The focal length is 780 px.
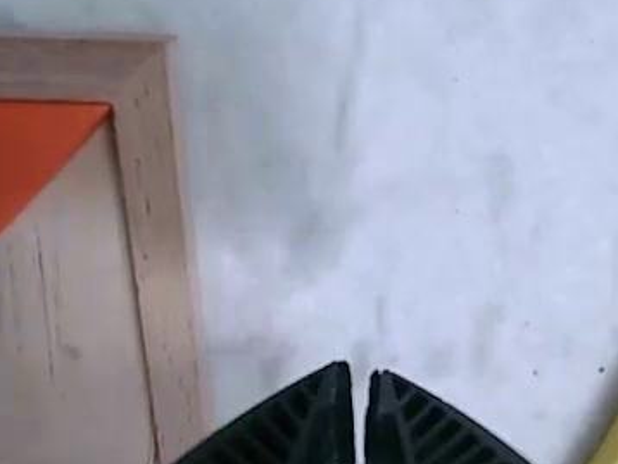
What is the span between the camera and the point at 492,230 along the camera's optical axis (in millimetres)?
149

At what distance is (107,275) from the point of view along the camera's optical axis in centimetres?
16.1

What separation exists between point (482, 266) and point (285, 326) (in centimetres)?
4.2

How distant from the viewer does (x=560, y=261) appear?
15.0 cm

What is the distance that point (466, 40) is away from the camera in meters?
0.136

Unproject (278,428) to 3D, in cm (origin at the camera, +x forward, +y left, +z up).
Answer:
(11.5, 0.4, -2.9)

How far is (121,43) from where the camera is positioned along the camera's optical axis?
0.139 m

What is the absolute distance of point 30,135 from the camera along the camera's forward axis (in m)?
0.145

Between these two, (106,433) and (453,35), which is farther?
(106,433)

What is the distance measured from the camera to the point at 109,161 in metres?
0.151

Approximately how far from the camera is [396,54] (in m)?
0.138

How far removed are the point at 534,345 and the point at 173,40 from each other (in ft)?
0.301

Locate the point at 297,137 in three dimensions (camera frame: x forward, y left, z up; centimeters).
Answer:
(14.6, 0.2, 1.8)

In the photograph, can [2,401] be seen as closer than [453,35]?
No

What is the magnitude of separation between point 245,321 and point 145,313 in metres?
0.020

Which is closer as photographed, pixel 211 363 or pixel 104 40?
pixel 104 40

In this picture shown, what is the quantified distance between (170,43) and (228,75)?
1.1 centimetres

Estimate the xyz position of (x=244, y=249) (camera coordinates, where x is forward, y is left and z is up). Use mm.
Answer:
(157, 13, -3)

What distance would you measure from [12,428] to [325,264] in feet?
0.271

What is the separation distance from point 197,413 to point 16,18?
0.085 m

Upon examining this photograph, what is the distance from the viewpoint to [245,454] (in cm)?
10.8
